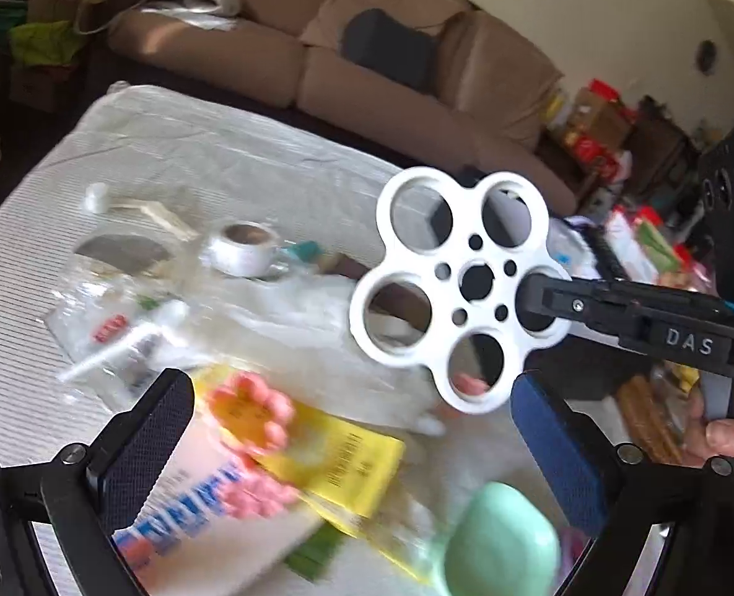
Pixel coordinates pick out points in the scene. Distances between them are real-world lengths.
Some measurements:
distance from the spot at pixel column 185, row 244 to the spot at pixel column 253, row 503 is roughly 0.199m
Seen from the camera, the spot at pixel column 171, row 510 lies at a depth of 0.172m.
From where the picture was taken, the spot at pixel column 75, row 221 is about 0.278m away.
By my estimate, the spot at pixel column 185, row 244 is 0.277m from the camera.
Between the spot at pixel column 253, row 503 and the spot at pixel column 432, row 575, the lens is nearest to the spot at pixel column 253, row 503.
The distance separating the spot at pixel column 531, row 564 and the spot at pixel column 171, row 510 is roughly 0.308m.
